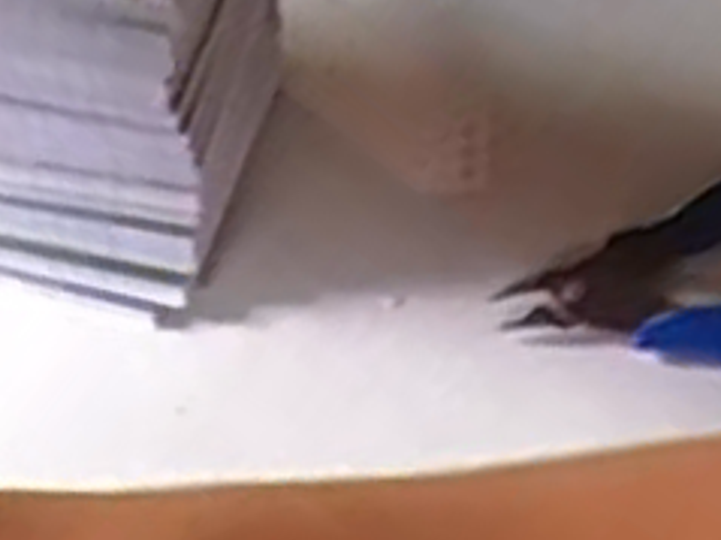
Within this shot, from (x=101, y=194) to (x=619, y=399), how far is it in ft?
0.41

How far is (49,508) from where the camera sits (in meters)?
0.26

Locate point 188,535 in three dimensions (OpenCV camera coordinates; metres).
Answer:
(-0.023, 0.035, 0.262)

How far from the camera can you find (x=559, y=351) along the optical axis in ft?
1.46

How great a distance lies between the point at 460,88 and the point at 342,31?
0.114 feet

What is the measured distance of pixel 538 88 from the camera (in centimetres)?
49.4

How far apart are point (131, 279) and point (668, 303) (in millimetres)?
122

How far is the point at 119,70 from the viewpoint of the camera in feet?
1.34

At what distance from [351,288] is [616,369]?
6.4 centimetres

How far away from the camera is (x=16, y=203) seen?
1.451 feet

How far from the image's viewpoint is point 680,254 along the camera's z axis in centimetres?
45.6

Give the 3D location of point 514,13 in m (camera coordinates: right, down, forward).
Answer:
(0.040, -0.066, 0.502)

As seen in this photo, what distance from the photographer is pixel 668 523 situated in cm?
28.3

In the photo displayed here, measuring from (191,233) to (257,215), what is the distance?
1.15 inches

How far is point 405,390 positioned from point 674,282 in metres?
0.07

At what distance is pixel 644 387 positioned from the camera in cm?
44.1

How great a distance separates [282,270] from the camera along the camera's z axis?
458mm

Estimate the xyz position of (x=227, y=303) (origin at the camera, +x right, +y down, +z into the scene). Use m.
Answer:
(-0.031, 0.008, 0.454)
